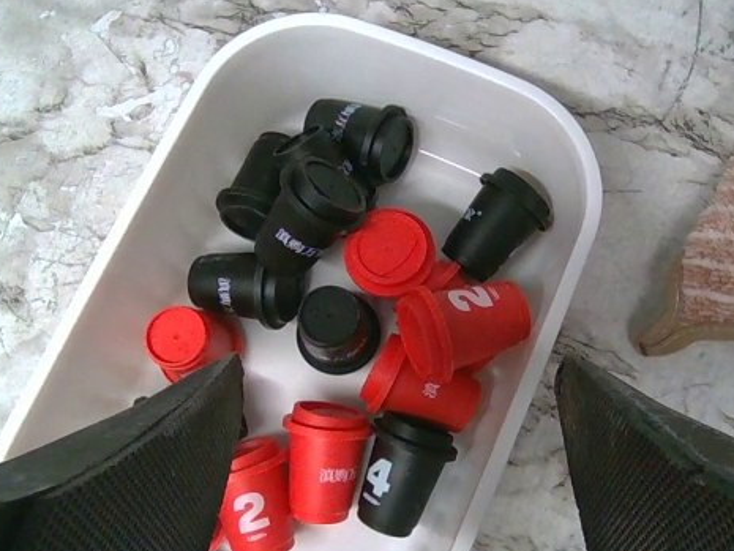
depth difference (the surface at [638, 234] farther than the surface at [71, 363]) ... 1.8 inches.
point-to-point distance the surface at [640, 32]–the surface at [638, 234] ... 4.2 inches.
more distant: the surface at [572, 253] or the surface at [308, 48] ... The surface at [308, 48].
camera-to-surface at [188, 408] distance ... 4.4 inches.
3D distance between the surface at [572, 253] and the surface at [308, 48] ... 5.4 inches.
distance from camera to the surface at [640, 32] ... 12.0 inches.
